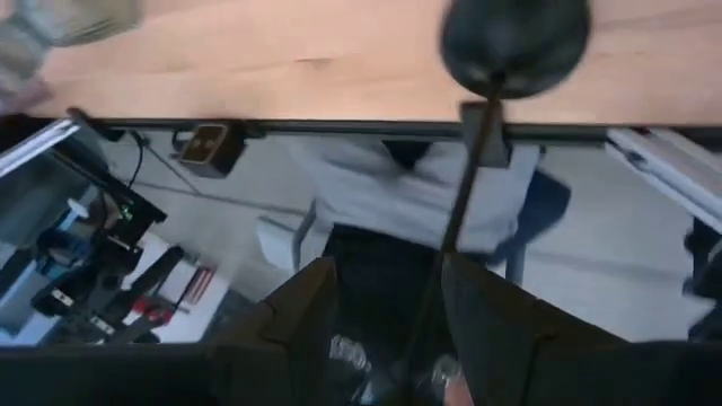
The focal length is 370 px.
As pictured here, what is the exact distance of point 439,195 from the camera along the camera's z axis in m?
0.737

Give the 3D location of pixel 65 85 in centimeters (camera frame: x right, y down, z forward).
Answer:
(-33.5, -13.9, 41.6)

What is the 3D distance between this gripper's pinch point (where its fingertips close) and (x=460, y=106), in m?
0.157

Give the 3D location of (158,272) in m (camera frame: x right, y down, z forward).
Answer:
(-0.366, 0.121, 0.667)

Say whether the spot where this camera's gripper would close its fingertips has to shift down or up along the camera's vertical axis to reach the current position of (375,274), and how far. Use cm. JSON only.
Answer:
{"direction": "down", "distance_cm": 13.9}

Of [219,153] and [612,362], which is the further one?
[219,153]

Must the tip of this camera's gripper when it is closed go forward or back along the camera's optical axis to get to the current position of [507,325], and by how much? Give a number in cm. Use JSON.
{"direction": "back", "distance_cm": 3.8}

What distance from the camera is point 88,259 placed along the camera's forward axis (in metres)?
0.657

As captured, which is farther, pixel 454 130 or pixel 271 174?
pixel 271 174

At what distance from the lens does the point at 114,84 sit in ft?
1.221

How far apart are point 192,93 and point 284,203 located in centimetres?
233.5

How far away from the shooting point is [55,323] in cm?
54.9

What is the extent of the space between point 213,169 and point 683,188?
330mm

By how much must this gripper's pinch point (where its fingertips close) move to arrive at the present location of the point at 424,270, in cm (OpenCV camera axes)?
(13.7, 12.4, 71.0)

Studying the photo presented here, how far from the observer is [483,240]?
0.765 m

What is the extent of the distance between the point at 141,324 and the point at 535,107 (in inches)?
25.02

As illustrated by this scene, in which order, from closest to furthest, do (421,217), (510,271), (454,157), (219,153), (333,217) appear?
1. (219,153)
2. (454,157)
3. (421,217)
4. (333,217)
5. (510,271)

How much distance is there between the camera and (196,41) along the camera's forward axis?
0.887ft

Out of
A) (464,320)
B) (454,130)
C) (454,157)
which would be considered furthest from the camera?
(454,157)

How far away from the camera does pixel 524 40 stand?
0.559 feet

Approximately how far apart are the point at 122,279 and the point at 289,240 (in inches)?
12.87

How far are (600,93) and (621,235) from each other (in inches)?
63.78

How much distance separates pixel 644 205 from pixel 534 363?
1603 millimetres

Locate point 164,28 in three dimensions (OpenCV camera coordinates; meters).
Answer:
(-0.145, -0.133, 0.272)

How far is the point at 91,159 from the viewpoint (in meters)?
0.644

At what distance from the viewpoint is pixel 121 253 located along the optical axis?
70.2 cm

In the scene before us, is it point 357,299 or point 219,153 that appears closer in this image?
point 219,153
